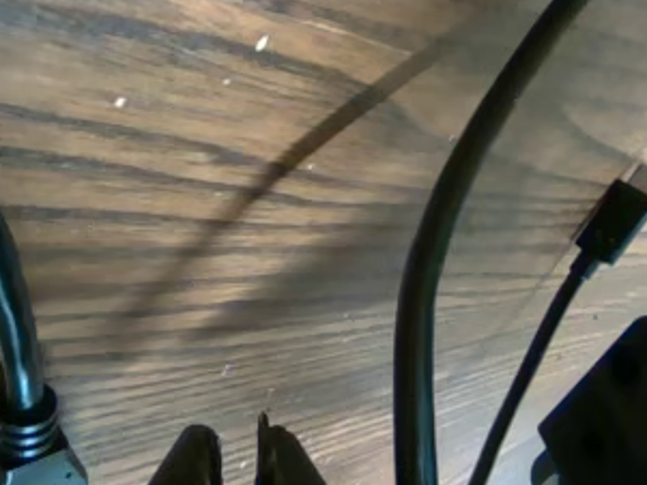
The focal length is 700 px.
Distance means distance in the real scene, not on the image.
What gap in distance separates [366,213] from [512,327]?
0.120 m

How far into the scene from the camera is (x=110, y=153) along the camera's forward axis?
0.258ft

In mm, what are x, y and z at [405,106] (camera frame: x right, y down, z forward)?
(13, -22, 113)

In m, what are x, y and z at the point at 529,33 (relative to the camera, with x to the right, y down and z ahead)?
(0.033, -0.034, 0.115)

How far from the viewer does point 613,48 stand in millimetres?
151

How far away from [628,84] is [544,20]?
0.210 ft

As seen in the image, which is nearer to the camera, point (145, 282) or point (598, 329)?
point (145, 282)

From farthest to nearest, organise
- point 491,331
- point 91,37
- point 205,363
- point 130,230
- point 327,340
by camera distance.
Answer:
point 491,331
point 327,340
point 205,363
point 130,230
point 91,37

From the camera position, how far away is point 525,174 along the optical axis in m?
0.162

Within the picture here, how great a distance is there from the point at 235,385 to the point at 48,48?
0.272ft

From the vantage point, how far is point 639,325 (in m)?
0.131

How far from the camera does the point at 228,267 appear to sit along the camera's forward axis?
0.108 meters

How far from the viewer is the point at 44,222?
7.8 centimetres

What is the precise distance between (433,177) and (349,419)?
79mm

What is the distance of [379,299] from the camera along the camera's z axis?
15.2 centimetres

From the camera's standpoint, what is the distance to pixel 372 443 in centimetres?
21.2

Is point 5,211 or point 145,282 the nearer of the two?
point 5,211

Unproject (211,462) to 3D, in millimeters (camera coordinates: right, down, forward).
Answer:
(-14, 27, 87)

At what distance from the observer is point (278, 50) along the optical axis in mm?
87

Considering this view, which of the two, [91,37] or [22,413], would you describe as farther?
[22,413]

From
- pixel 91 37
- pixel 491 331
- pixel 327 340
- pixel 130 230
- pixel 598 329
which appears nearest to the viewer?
pixel 91 37

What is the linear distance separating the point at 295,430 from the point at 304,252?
0.206 feet

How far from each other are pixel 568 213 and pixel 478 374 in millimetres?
67
